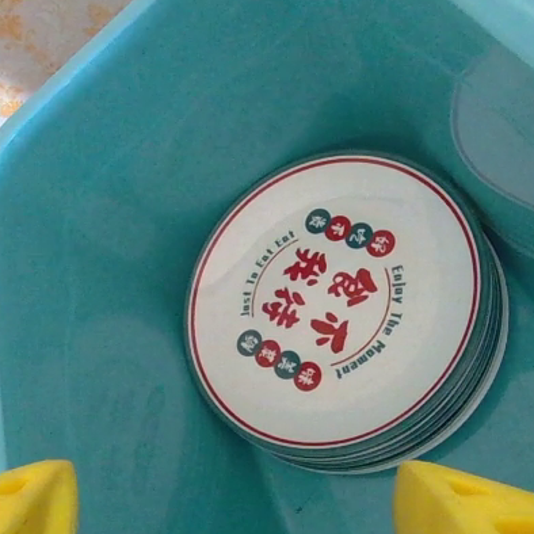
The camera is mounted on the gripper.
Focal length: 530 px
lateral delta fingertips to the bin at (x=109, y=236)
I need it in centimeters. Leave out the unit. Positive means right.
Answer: -7.4
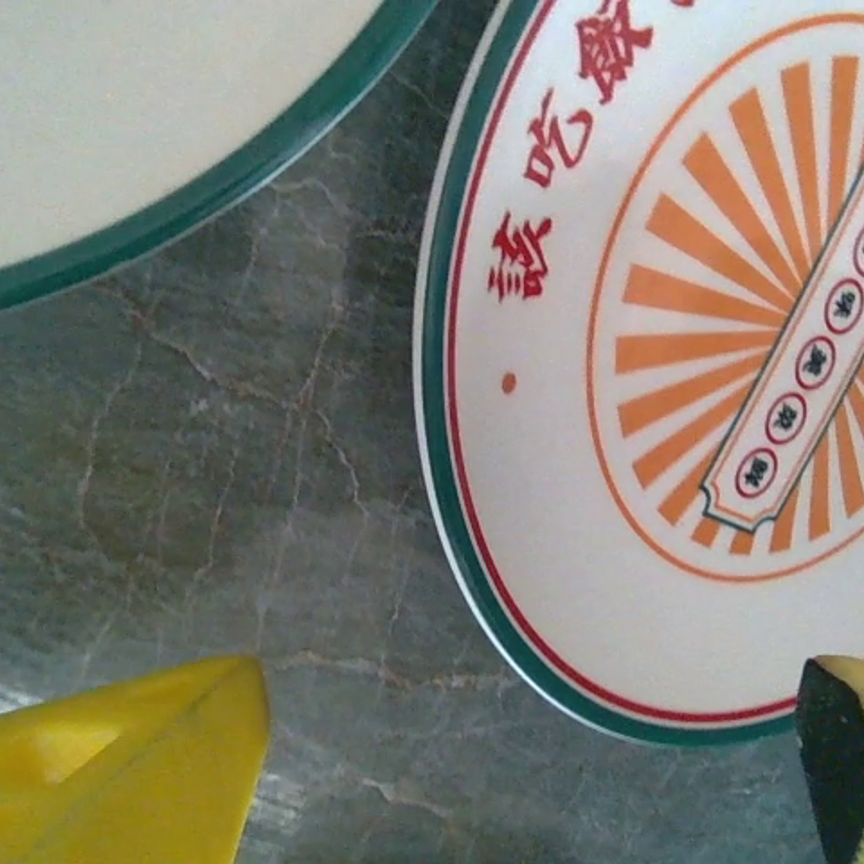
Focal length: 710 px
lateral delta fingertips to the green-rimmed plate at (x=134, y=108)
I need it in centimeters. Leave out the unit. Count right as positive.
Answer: -4.3
